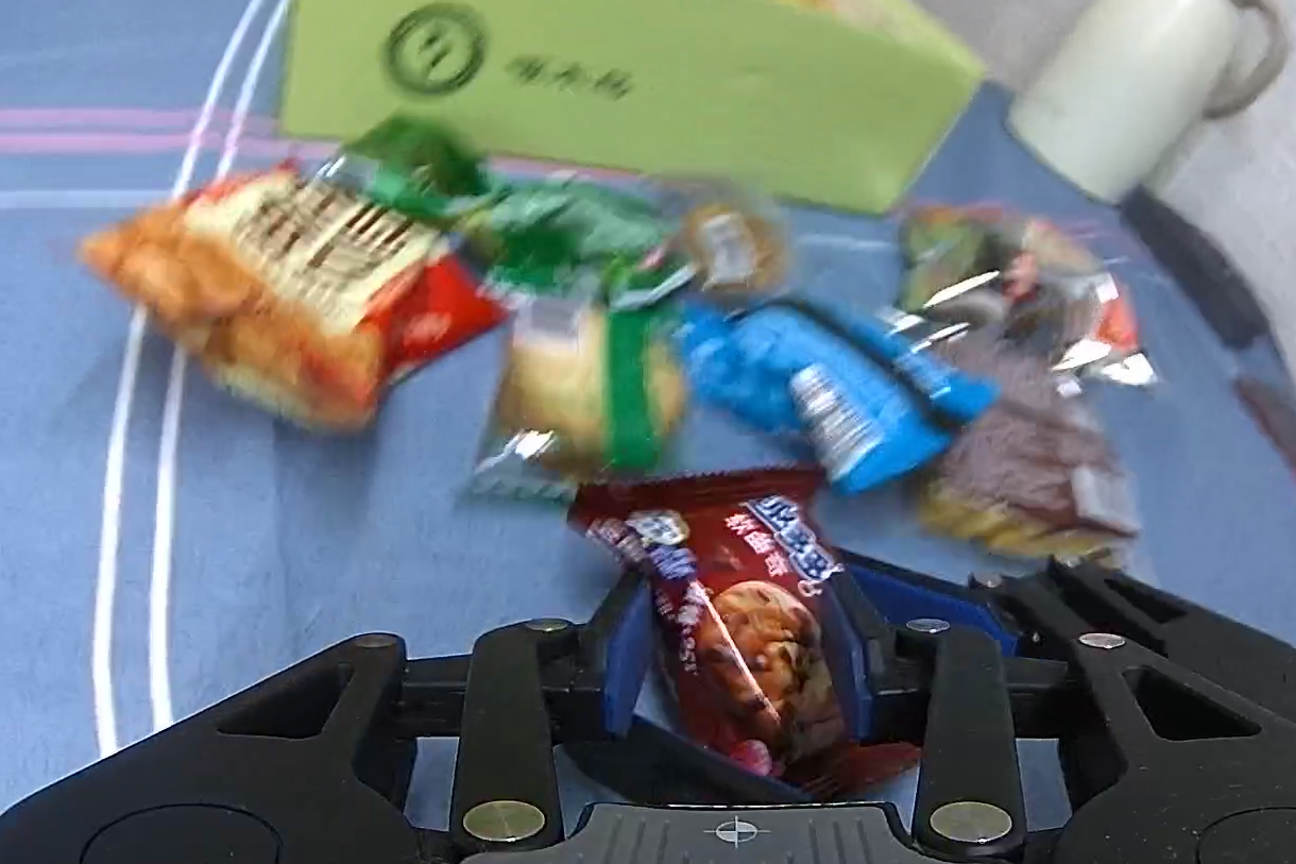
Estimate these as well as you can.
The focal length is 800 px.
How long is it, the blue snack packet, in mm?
91
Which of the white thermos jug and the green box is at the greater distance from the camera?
white thermos jug
